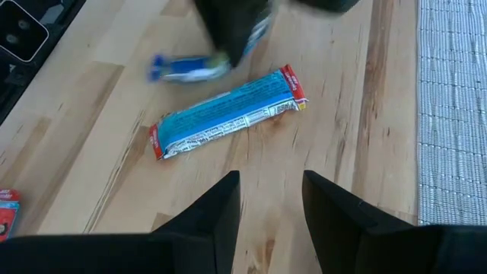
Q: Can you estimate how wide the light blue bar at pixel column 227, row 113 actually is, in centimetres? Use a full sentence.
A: The span of the light blue bar at pixel column 227, row 113 from edge to edge is 3.2cm.
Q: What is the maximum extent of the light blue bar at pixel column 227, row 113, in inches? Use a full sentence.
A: At its longest, the light blue bar at pixel column 227, row 113 measures roughly 4.9in.
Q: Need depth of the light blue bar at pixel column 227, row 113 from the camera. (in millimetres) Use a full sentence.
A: The depth of the light blue bar at pixel column 227, row 113 is 186mm.
